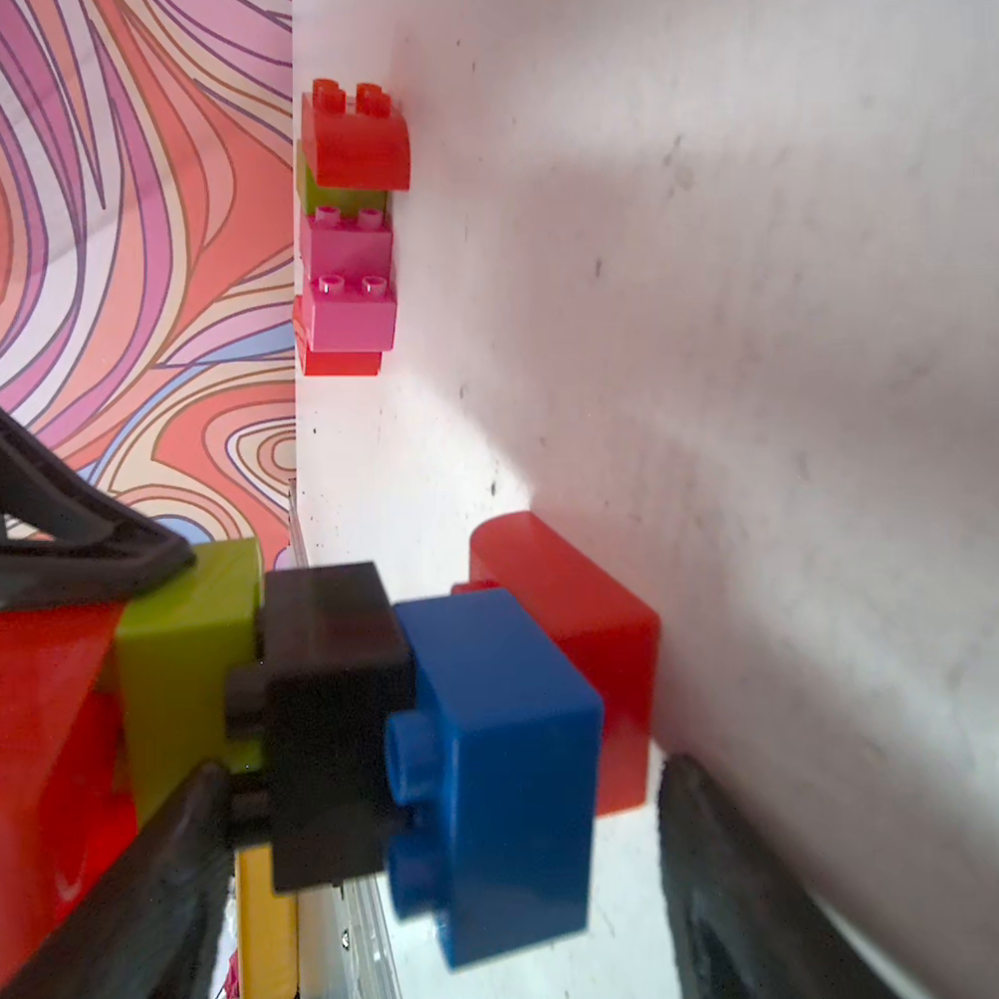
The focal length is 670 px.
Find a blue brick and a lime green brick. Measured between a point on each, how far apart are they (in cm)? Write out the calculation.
Blue brick: pixel (494, 747), depth ≈ 7.8 cm
Lime green brick: pixel (188, 634), depth ≈ 9.7 cm
Difference in the image plane ≈ 4.3 cm
Depth difference = 9.7 - 7.8 = 1.9 cm
Distance = √(difference in the image plane² + depth difference²) = √(4.3² + 1.9²) = 4.7 cm
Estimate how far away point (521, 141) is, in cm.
14.5
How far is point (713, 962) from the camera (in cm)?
8.0
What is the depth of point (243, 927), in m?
0.750
